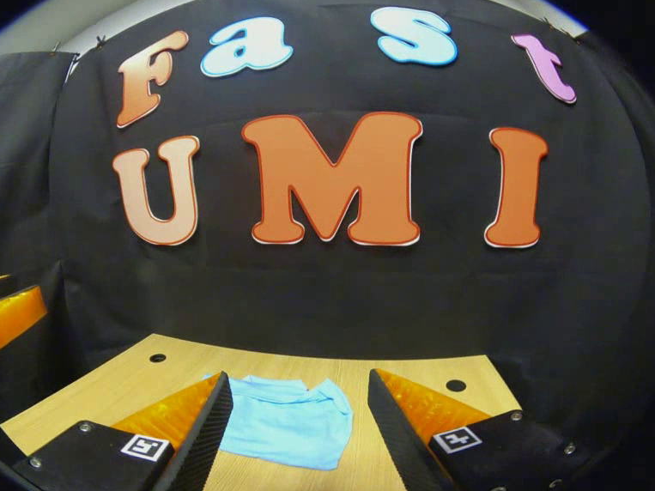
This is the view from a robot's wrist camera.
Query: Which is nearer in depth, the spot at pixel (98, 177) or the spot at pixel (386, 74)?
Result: spot at pixel (386, 74)
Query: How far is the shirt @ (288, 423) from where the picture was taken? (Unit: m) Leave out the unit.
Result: 0.422
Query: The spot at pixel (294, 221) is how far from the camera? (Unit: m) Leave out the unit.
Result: 0.576
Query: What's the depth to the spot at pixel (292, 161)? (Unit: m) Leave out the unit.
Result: 0.543
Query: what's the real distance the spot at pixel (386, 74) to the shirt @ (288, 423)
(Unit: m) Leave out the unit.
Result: 0.835
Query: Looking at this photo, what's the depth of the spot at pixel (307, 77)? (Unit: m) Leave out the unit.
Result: 0.500
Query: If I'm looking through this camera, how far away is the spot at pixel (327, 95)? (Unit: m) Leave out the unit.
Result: 0.507
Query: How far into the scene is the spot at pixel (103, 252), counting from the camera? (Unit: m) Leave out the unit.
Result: 0.649
